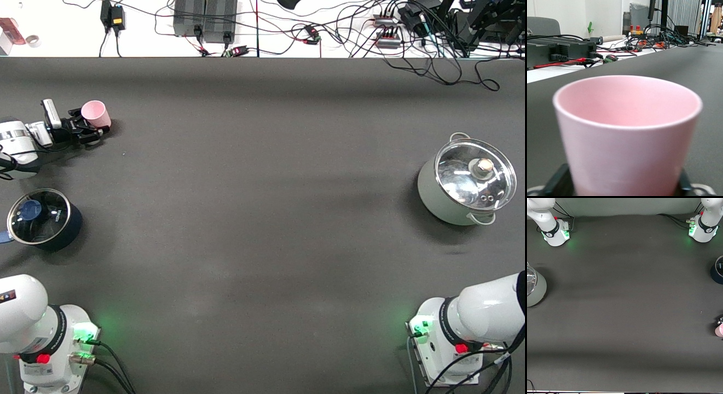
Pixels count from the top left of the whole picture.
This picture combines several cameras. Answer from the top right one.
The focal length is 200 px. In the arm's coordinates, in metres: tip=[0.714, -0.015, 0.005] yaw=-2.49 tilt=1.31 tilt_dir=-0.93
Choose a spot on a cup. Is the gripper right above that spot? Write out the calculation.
Cup: at (626, 137)
Where the gripper would land: (623, 179)
Error right in the image ≈ 0.004 m
Error up in the image ≈ -0.054 m (as if seen from straight overhead; perspective puts the point's pixel above the landing spot)
Image right, in the arm's axes = (cos(yaw), sin(yaw)) = (cos(-2.49), sin(-2.49)) = (-0.795, -0.606)
Image up, in the arm's axes = (-sin(yaw), cos(yaw)) = (0.606, -0.795)
Move = error right * image right + error up * image up = 0.004 * (-0.795, -0.606) + (-0.054) * (0.606, -0.795) = (-0.036, 0.041) m
Target = tip + move = (0.714, -0.015) + (-0.036, 0.041) = (0.678, 0.026) m
Distance to move = sqrt((-0.036)^2 + 0.041^2) = 0.055 m
Lined up (within 0.02 m)? 0.055 >= 0.02, so no
